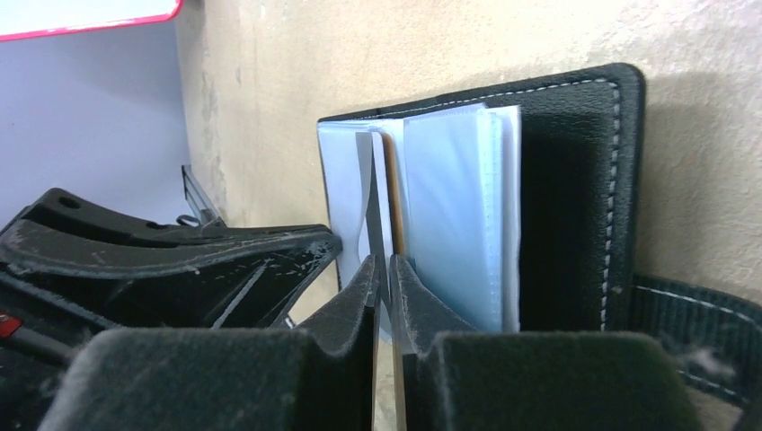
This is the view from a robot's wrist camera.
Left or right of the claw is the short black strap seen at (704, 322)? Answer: right
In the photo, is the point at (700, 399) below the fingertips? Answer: yes
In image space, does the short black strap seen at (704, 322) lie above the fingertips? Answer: no
